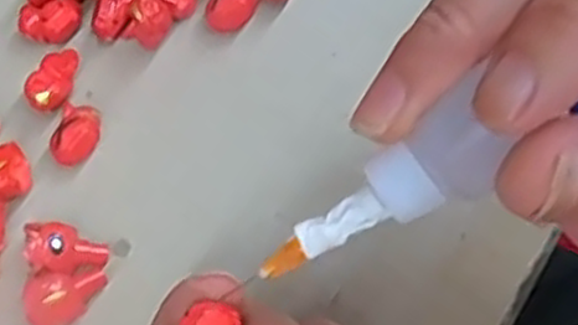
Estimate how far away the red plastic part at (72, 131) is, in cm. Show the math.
Edges: (70, 104), (70, 167)
True span ≈ 2.0 cm
Span in pixels = 167 − 104 = 63 px
Focal length ≈ 880 px
Distance = focal length × true span / span in pixels = 880 × 2.0 / 63 = 27.9 cm
